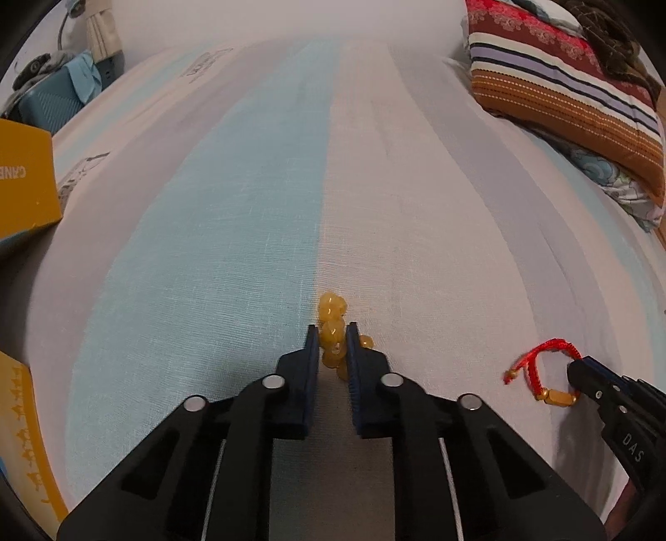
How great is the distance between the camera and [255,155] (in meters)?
0.214

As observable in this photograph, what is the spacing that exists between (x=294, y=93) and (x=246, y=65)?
286mm

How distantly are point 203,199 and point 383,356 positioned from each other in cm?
17.0

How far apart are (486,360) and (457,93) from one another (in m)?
0.618

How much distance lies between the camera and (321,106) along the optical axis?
297 millimetres

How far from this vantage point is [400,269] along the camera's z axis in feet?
0.491

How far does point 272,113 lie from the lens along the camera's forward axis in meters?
0.277

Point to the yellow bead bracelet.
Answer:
(331, 320)

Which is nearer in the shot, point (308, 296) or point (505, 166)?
point (308, 296)

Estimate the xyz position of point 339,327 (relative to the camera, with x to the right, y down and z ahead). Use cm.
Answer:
(0.4, 2.5, 11.6)

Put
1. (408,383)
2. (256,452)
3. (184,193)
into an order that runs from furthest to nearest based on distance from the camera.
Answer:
(184,193)
(408,383)
(256,452)

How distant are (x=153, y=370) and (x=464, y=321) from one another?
6.80 inches

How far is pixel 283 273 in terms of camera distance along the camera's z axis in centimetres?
14.2

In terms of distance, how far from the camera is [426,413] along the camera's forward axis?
6.0cm

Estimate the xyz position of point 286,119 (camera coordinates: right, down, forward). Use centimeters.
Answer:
(-5.5, -18.6, 26.6)

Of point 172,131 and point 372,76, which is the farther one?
point 372,76

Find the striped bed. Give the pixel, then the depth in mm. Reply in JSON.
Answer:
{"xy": [258, 207], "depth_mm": 172}

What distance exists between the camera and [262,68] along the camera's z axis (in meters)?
0.425

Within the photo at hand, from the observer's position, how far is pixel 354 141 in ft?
0.793
